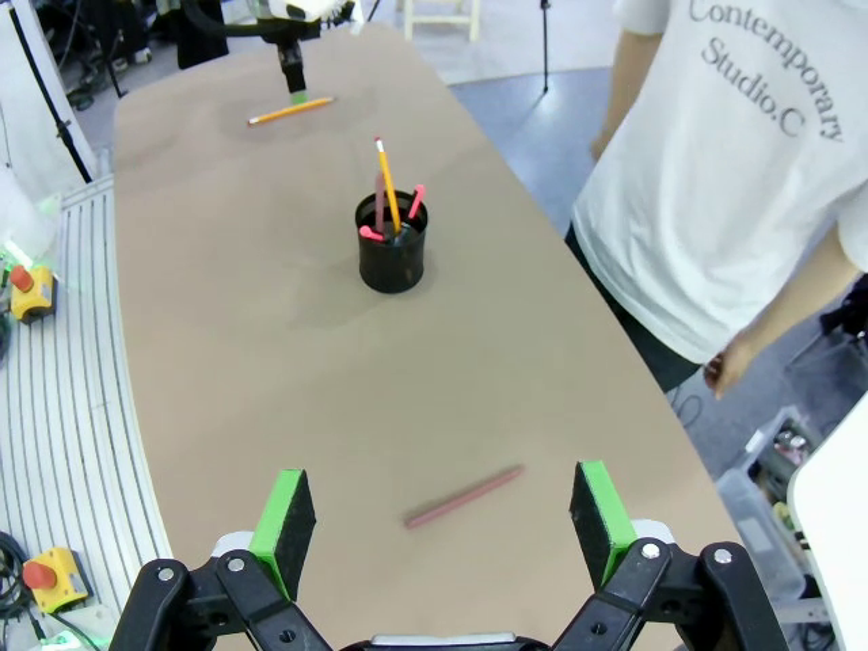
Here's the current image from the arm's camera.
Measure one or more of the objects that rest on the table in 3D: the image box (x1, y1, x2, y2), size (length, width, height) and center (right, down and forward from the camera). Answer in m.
1. black pencil cup: [355, 191, 429, 293], [0.092, 0.079, 0.093], [-0.051, -0.097, 0.585] m

